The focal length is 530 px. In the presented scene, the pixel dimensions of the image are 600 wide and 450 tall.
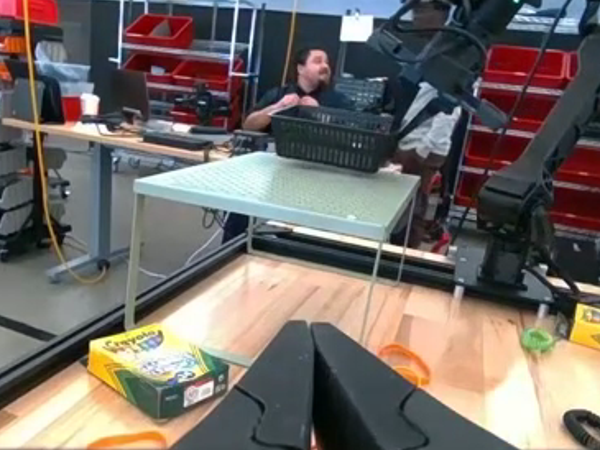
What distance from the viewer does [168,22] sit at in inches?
195.36

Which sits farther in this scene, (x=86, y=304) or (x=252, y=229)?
(x=86, y=304)

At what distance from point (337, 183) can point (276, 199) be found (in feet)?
0.461

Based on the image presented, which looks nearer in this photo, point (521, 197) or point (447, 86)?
point (447, 86)

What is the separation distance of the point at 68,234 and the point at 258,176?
2.904 metres

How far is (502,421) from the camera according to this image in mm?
451

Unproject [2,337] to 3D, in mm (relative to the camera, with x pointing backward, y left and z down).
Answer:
(-2005, 1184, 445)

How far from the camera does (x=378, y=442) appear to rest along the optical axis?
6.0 centimetres

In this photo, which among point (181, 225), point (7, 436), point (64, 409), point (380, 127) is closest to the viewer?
point (7, 436)

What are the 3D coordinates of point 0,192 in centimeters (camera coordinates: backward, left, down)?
(-267.8, 156.4, -17.0)

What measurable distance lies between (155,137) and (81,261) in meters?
0.871

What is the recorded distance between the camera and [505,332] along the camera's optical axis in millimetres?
639

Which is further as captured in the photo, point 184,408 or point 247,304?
point 247,304

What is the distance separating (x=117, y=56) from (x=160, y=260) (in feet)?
9.443

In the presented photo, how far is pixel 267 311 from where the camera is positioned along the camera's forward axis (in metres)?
0.609

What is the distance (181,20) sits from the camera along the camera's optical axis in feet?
16.133

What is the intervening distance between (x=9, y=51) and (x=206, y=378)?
2.739 meters

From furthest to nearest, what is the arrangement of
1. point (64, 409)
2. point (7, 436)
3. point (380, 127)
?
point (380, 127), point (64, 409), point (7, 436)

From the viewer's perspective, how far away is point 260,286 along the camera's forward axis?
2.215 ft

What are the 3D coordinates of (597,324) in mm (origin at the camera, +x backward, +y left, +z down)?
(-635, -345, 116)

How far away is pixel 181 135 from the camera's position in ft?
7.820

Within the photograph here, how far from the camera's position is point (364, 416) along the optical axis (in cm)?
6.6

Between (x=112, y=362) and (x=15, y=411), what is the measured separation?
0.254 ft
